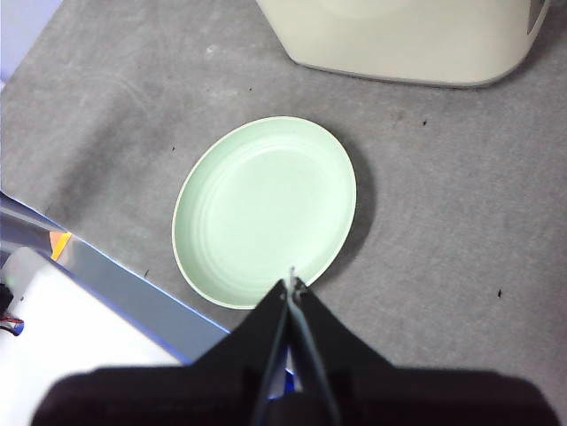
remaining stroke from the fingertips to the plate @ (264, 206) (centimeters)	26.7
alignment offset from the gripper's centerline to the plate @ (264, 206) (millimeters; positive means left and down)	26, 70
